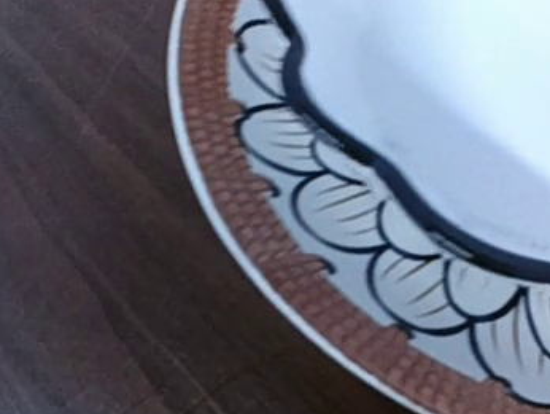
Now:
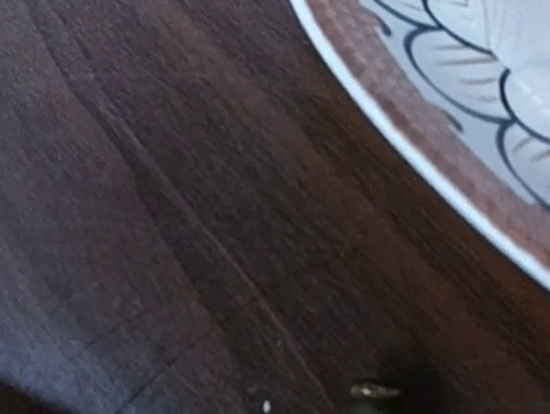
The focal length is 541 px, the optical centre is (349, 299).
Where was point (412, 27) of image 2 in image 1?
[299, 179]
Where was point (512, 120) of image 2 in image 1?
[386, 245]
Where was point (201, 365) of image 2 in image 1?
out of view
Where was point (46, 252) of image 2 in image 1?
[41, 369]
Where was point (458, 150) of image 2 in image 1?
[325, 294]
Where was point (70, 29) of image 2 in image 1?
[37, 175]
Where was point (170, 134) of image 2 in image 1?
[128, 269]
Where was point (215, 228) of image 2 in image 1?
[169, 345]
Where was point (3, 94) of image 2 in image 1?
out of view
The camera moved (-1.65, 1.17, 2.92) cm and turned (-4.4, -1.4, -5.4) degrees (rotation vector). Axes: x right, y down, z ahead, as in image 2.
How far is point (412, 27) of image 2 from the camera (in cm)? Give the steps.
Same point in image 1: (299, 179)
Lens distortion: too large to triangulate
Depth by eye ≈ 8.7 cm
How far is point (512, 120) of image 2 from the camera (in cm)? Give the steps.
Same point in image 1: (386, 245)
Lens distortion: too large to triangulate
Depth by eye ≈ 8.9 cm
